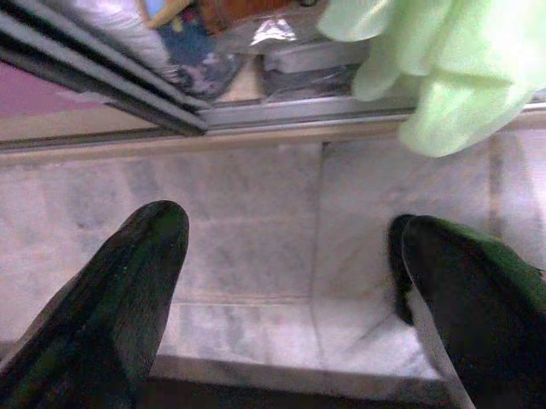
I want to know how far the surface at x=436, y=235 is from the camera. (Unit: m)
0.085 meters
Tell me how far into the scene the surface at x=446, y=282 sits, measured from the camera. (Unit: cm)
8.0 centimeters
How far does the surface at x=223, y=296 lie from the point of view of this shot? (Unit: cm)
68.7 centimeters
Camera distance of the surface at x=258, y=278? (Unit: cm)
67.2 centimeters
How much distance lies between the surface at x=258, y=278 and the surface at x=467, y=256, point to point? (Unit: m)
0.617 meters
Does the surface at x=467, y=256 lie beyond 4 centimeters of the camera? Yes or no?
yes
